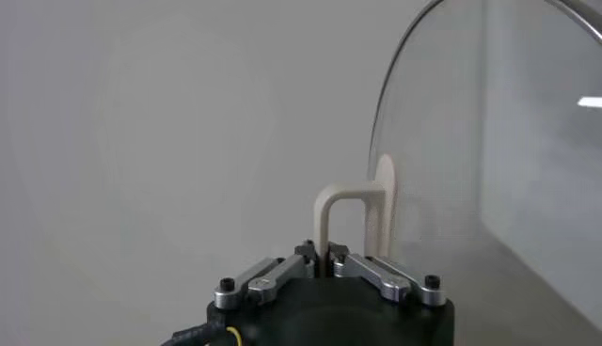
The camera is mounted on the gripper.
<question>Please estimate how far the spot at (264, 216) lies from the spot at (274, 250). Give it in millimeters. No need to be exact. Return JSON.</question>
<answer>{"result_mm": 74}</answer>
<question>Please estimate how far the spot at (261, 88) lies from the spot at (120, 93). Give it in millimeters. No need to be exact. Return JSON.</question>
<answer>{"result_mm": 252}</answer>
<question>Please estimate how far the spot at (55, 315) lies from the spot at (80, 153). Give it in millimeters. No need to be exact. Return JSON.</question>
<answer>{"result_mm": 405}</answer>
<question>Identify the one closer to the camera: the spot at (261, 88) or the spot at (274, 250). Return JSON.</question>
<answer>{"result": "spot at (261, 88)"}</answer>
